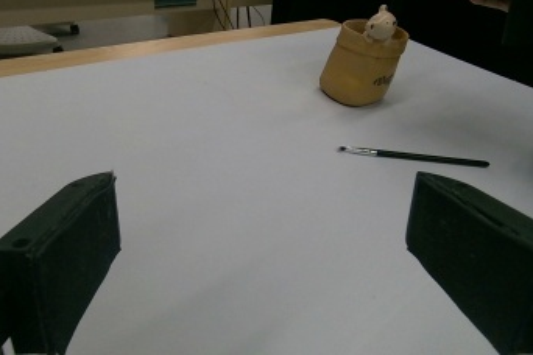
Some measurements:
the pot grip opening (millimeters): 72
